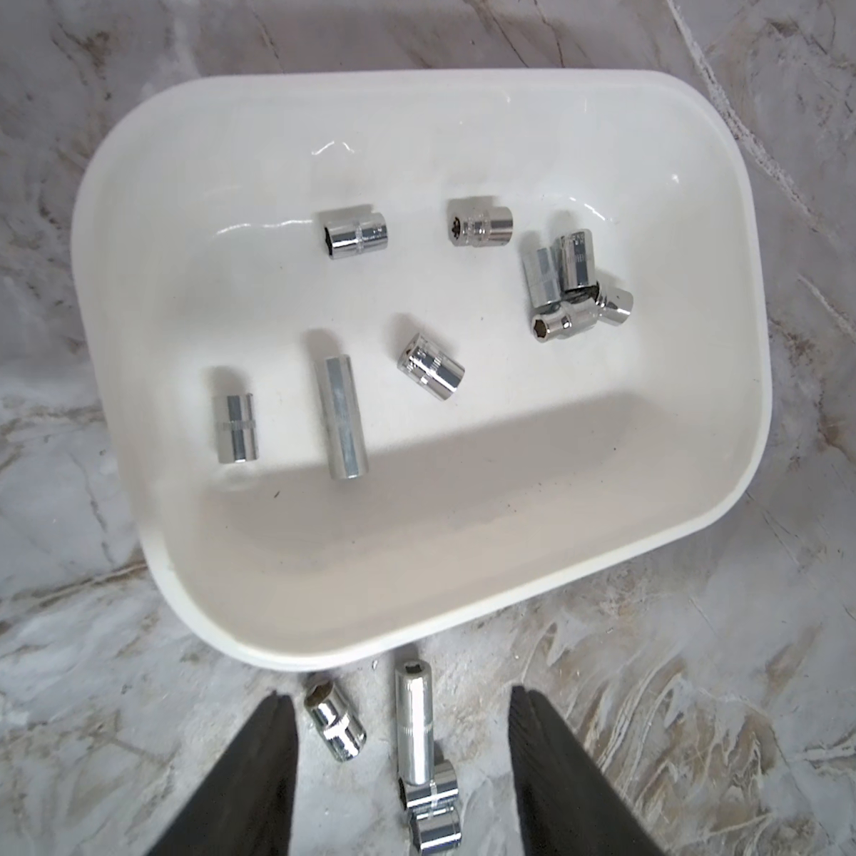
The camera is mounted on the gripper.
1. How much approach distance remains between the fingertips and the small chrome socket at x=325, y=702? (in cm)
Something like 7.3 cm.
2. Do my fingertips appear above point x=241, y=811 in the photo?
Yep.
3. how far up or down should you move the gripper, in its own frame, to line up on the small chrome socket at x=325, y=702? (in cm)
Shift 9.4 cm down.
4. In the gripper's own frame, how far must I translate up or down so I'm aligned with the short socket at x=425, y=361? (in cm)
You'd move 2.5 cm up.
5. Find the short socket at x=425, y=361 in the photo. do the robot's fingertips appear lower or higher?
The robot's fingertips are lower in the photo.
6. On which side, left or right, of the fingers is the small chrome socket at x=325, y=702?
From what I can see, left.
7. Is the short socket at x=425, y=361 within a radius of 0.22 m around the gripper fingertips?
Yep
